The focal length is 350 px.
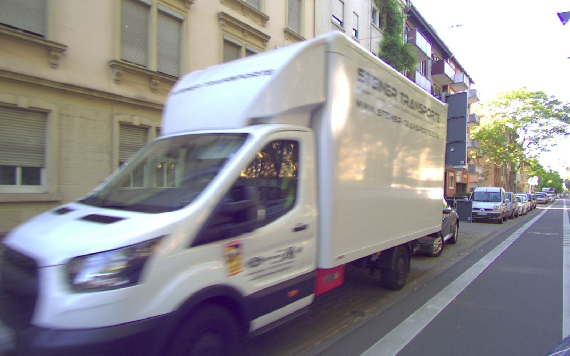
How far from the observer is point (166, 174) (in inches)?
113

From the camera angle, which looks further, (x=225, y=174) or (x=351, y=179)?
(x=351, y=179)

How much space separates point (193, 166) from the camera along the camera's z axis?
113 inches

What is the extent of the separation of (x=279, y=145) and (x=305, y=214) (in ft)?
2.26

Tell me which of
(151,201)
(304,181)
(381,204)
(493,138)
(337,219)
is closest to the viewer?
(151,201)

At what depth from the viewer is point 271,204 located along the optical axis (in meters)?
3.51

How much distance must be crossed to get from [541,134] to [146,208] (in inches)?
2453

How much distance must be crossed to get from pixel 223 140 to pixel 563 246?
10.9 metres

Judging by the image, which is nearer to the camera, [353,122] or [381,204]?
[353,122]

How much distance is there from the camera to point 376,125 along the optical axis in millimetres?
4436

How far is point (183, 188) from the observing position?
2.77 metres

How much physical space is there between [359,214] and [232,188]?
1959 millimetres

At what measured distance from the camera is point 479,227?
14051 millimetres

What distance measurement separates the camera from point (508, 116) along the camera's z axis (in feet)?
174

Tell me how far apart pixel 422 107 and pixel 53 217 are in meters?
5.29

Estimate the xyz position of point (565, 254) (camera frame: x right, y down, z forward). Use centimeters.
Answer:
(669, 175, 871)

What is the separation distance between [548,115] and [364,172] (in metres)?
63.4

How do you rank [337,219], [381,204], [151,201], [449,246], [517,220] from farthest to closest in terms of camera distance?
[517,220], [449,246], [381,204], [337,219], [151,201]

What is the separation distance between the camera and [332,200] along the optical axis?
3.68 m

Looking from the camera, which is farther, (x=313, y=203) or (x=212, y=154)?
(x=313, y=203)

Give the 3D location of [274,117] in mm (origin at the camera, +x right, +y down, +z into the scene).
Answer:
(-102, -551, 3338)

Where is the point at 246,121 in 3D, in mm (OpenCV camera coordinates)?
(-355, -503, 3231)

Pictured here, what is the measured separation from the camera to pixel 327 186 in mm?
3684
